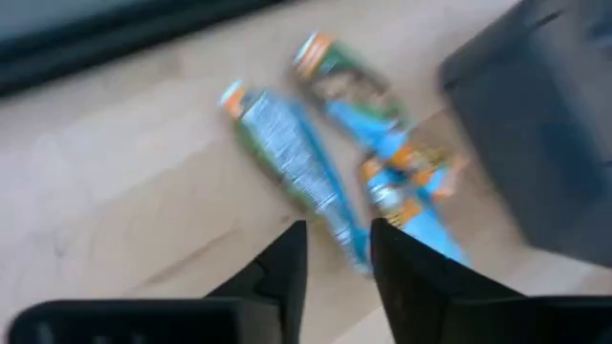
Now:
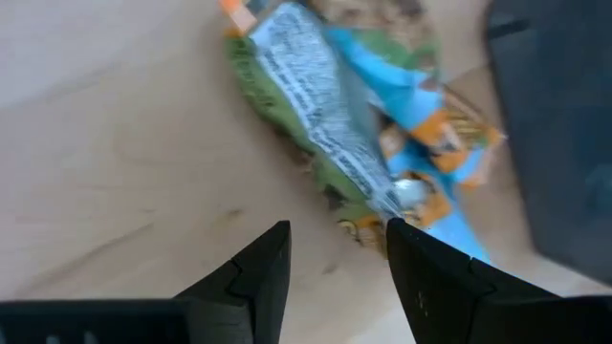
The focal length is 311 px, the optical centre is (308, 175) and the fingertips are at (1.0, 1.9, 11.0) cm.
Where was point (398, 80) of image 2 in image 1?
[374, 129]
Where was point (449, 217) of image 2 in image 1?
[423, 215]
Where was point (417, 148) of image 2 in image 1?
[397, 172]
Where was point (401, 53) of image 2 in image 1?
[375, 112]
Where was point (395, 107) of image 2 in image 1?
[373, 146]
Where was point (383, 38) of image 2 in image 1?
[362, 106]
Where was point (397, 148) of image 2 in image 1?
[378, 171]
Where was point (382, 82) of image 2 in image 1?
[364, 131]
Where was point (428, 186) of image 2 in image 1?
[404, 194]
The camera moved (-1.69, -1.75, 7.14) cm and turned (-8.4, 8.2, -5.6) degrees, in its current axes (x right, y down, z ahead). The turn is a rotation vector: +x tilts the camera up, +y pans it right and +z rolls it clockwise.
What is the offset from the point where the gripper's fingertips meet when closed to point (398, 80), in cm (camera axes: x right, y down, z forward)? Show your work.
Match in image 1: (374, 129)
Lens distortion: small
With the camera's turn undone = (374, 129) rotated by (8.4, -8.2, 5.6) degrees = (336, 87)
Disparity in x = 336 - 398 = -62 px
Pixels from centre = 336 - 308 = 28 px
Depth = (focal length × move right - pixels from centre × move ahead) / disparity = (311 × (-1.69) - 28 × 7.14) / (-62) = (-525.59 - 199.92) / (-62) = -725.51 / (-62) = 11.7 cm
Right of the camera = (x - centre x) × depth / focal length = (398 - 308) × 11.7 / 311 = 3.4 cm
Down from the camera = (y - centre y) × depth / focal length = (80 - 175) × 11.7 / 311 = -3.6 cm
From the fingertips = (right, down, depth) - fingertips = (3.4, -3.6, 11.7) - (1.0, 1.9, 11.0) = (2.4, -5.5, 0.7) cm
Between the fingers? no
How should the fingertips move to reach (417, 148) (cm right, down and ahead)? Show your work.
Match in image 1: (397, 172)
Lens distortion: small
With the camera's turn undone = (397, 172) rotated by (8.4, -8.2, 5.6) degrees = (353, 133)
Disparity in x = 353 - 417 = -64 px
Pixels from centre = 353 - 308 = 45 px
Depth = (focal length × move right - pixels from centre × move ahead) / disparity = (311 × (-1.69) - 45 × 7.14) / (-64) = (-525.59 - 321.3) / (-64) = -846.89 / (-64) = 13.2 cm
Right of the camera = (x - centre x) × depth / focal length = (417 - 308) × 13.2 / 311 = 4.6 cm
Down from the camera = (y - centre y) × depth / focal length = (148 - 175) × 13.2 / 311 = -1.1 cm
From the fingertips = (right, down, depth) - fingertips = (4.6, -1.1, 13.2) - (1.0, 1.9, 11.0) = (3.6, -3.0, 2.2) cm
Between the fingers? no
